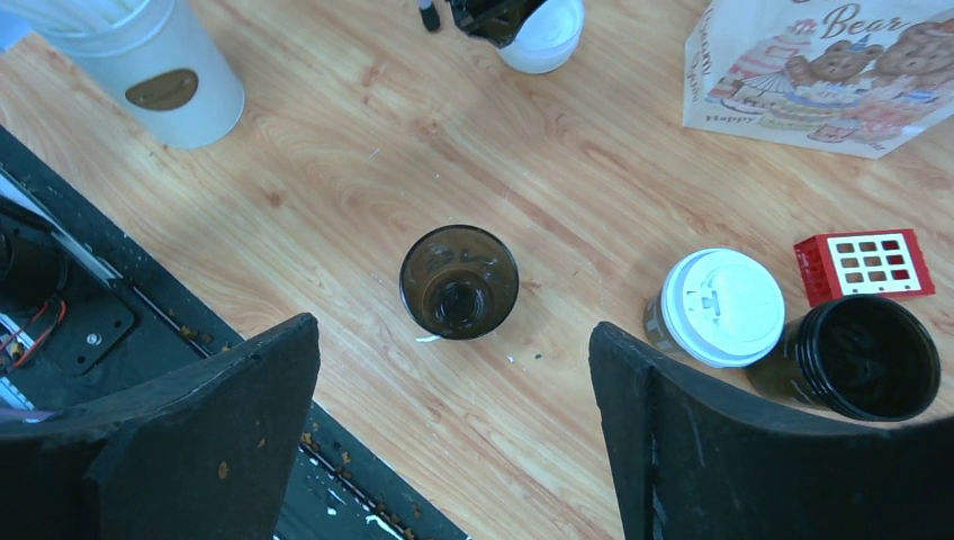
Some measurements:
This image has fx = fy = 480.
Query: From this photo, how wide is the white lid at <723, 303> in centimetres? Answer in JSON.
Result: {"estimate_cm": 8.5}
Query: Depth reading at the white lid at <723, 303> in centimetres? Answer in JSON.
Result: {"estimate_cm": 35.4}
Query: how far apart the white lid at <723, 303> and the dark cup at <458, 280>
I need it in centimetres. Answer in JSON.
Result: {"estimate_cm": 22.0}
